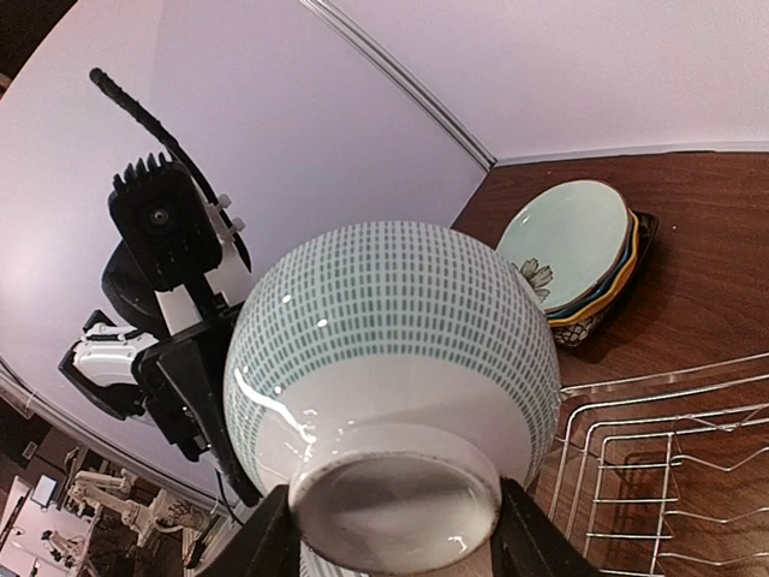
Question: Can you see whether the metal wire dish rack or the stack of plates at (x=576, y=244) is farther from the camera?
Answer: the stack of plates

